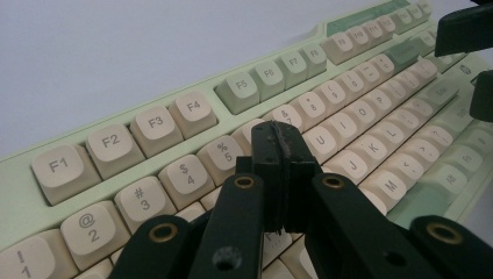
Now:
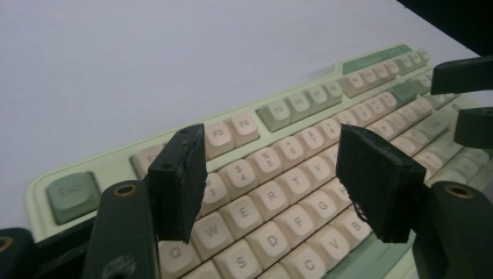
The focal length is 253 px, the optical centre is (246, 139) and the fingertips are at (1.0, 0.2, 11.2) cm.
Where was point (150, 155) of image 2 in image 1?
[53, 161]
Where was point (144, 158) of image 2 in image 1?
[42, 165]
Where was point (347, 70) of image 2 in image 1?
[332, 30]
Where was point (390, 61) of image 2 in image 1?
[385, 16]
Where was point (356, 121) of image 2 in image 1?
[344, 93]
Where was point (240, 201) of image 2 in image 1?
[188, 212]
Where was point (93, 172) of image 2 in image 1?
out of view
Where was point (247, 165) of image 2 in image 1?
[196, 162]
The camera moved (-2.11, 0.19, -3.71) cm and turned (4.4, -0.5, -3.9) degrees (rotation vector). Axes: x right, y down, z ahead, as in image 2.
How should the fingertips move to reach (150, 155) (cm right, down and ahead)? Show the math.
Match in image 1: (53, 161)
Lens distortion: small
Without the rotation = (53, 161) rotated by (-4.4, 0.5, 3.9) degrees = (53, 167)
Shift in x = 53 − 150 = -97 px
Pixels from centre = 53 − 246 = -193 px
Depth = (focal length × move right − pixels from centre × move ahead) / shift = (253 × (-2.11) − (-193) × (-3.71)) / (-97) = (-533.83 − 716.03) / (-97) = -1249.86 / (-97) = 12.9 cm
Right of the camera = (x − centre x) × depth / focal length = (150 − 246) × 12.9 / 253 = -4.9 cm
Down from the camera = (y − centre y) × depth / focal length = (155 − 139) × 12.9 / 253 = 0.8 cm
From the fingertips = (right, down, depth) − fingertips = (-4.9, 0.8, 12.9) − (1.0, 0.2, 11.2) = (-5.9, 0.6, 1.7) cm
Would closing now pinch that exact spot? no
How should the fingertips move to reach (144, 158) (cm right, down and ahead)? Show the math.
Match in image 1: (42, 165)
Lens distortion: small
Without the rotation = (42, 165) rotated by (-4.4, 0.5, 3.9) degrees = (42, 171)
Shift in x = 42 − 144 = -102 px
Pixels from centre = 42 − 246 = -204 px
Depth = (focal length × move right − pixels from centre × move ahead) / shift = (253 × (-2.11) − (-204) × (-3.71)) / (-102) = (-533.83 − 756.84) / (-102) = -1290.67 / (-102) = 12.7 cm
Right of the camera = (x − centre x) × depth / focal length = (144 − 246) × 12.7 / 253 = -5.1 cm
Down from the camera = (y − centre y) × depth / focal length = (158 − 139) × 12.7 / 253 = 1.0 cm
From the fingertips = (right, down, depth) − fingertips = (-5.1, 1.0, 12.7) − (1.0, 0.2, 11.2) = (-6.1, 0.8, 1.5) cm
Would closing now pinch that exact spot? no
